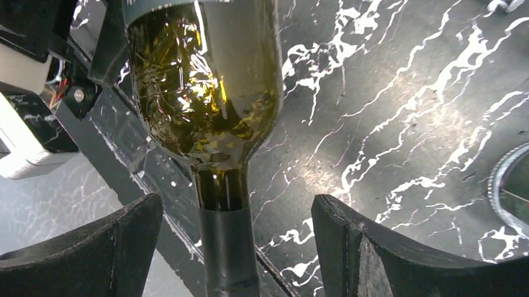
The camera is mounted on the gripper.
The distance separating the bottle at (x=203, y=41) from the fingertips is 2.8 inches.
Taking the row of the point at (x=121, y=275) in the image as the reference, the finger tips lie above it.
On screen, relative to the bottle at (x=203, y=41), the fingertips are lower.
